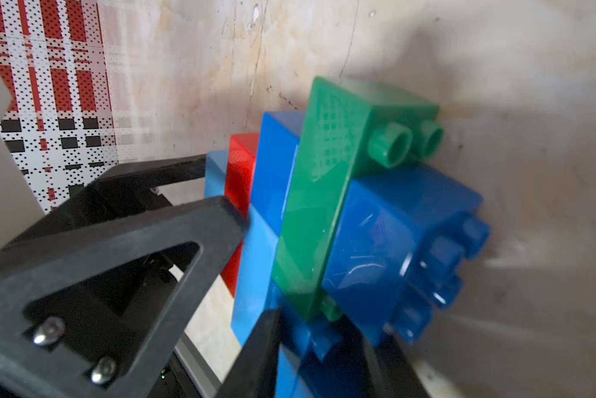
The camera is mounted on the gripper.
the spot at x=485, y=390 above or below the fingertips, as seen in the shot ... below
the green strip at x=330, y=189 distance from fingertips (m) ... 0.05
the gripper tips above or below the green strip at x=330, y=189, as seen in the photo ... below
